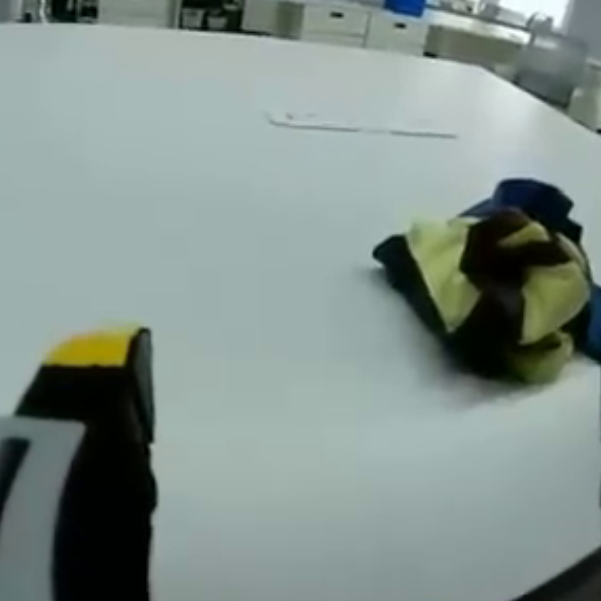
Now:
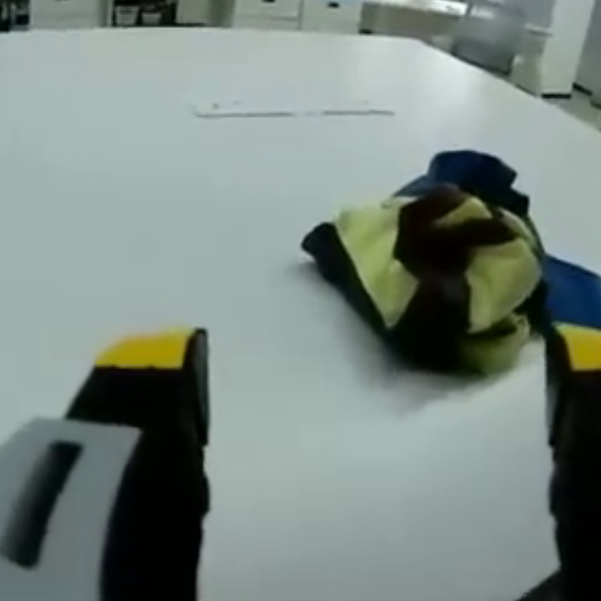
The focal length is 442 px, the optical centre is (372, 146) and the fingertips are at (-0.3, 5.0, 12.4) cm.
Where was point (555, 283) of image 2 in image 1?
[599, 309]
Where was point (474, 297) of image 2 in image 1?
[528, 311]
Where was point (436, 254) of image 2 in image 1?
[498, 269]
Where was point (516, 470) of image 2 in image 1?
[551, 471]
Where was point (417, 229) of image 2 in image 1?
[483, 246]
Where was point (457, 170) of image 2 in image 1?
[520, 196]
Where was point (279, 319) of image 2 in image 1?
[342, 321]
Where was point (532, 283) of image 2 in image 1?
[581, 304]
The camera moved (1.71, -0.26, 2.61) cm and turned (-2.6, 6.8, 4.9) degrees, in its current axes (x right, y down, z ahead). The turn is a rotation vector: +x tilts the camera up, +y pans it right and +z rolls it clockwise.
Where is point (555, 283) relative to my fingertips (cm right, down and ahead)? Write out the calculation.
Same point in image 1: (599, 309)
Lens distortion: too large to triangulate
Depth by eye: about 32.3 cm
Right of the camera: about 14.8 cm
Down from the camera: about 11.1 cm
From the fingertips = (right, down, depth) - fingertips = (14.8, 11.1, 32.3) - (-0.3, 5.0, 12.4) = (15.1, 6.1, 19.9) cm
Between the fingers? no
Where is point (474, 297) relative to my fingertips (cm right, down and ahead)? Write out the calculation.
Same point in image 1: (528, 311)
Lens distortion: too large to triangulate
Depth by eye: about 25.2 cm
Right of the camera: about 6.2 cm
Down from the camera: about 9.1 cm
From the fingertips = (right, down, depth) - fingertips = (6.2, 9.1, 25.2) - (-0.3, 5.0, 12.4) = (6.5, 4.1, 12.8) cm
Between the fingers? no
